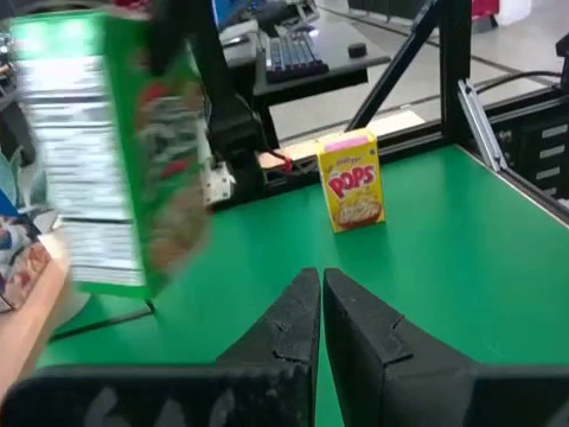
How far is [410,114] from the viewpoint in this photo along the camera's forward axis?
78.3 centimetres

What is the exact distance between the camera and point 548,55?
3.039 meters

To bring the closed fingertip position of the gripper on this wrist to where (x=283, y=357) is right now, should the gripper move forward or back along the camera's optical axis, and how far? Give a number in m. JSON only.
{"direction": "back", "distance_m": 0.050}

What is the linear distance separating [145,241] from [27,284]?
0.220m

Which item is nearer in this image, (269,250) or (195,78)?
(195,78)

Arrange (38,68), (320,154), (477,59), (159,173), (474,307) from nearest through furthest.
(38,68) → (159,173) → (474,307) → (320,154) → (477,59)

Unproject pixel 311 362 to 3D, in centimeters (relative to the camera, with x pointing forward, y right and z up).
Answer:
(6.1, 0.4, -2.4)

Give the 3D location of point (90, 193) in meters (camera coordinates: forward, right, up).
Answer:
(0.166, -0.084, 0.008)

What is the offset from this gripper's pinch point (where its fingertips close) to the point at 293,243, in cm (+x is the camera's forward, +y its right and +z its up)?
(41.8, 0.2, -2.2)

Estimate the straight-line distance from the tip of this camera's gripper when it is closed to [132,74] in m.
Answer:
0.119

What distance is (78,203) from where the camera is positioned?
0.168 metres

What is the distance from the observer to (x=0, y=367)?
0.260 m

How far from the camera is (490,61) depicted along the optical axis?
323.5 centimetres

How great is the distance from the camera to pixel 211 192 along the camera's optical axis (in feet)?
2.164

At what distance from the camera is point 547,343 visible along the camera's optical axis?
33.1 cm

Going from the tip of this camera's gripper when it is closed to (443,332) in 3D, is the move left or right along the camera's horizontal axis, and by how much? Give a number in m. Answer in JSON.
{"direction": "right", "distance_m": 0.142}

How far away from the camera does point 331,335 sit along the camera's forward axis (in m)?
0.088

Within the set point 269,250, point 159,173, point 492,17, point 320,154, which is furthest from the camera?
point 492,17

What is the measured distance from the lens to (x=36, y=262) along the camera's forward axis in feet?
1.121

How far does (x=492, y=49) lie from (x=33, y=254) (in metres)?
4.029

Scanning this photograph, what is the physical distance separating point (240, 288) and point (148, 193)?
322 mm

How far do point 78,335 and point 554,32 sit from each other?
4358 millimetres

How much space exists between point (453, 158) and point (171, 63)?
1.757 ft

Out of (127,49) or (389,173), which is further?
(389,173)

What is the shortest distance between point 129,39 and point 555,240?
467mm

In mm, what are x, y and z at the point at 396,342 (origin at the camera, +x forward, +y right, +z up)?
(64, 19, -22)
